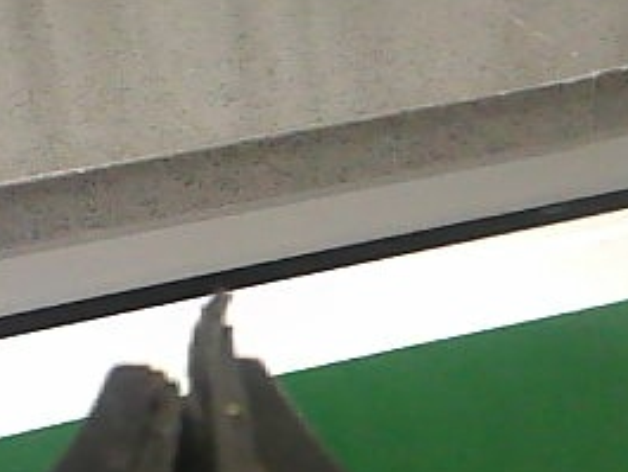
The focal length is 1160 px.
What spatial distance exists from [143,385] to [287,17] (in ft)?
2.260

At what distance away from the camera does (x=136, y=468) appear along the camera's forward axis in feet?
0.303

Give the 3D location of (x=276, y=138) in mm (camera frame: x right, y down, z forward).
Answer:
(-20, -52, 626)

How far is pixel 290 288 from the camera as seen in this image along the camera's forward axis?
664 mm

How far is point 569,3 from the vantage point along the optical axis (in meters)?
0.762

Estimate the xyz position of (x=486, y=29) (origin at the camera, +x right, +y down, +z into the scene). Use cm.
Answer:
(10.7, -12.9, 73.5)

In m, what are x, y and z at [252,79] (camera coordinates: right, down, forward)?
(-0.036, -0.093, 0.690)

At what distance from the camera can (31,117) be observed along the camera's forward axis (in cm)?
66.2

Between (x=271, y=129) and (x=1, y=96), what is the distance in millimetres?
181

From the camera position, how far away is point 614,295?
25.25 inches

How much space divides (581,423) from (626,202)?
30.5 centimetres

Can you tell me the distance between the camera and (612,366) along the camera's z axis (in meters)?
0.478

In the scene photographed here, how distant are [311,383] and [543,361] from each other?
9.3 centimetres

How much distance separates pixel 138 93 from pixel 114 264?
110mm

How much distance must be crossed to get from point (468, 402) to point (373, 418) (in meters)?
0.038

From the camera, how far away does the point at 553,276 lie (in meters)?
0.660

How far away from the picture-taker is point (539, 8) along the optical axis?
0.762m

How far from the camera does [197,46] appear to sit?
2.450 feet
